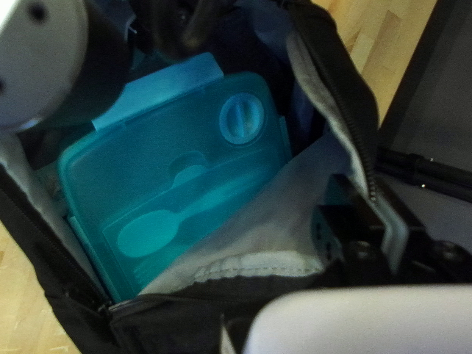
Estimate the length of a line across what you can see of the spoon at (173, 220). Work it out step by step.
Real size ≈ 12.9 cm
Opposite edges: (119, 248), (254, 180)
Size in pixels = √((254 - 119)² + (248 - 180)²) = 151 px
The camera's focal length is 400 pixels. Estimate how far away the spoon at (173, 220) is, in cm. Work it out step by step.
Distance = focal length × real size / size in pixels = 400 × 12.9 / 151 = 34.2 cm
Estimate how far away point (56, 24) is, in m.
0.077
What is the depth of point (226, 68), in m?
0.320
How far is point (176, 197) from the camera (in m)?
0.325
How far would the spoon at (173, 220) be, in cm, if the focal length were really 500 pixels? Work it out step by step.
Distance = focal length × real size / size in pixels = 500 × 12.9 / 151 = 42.7 cm
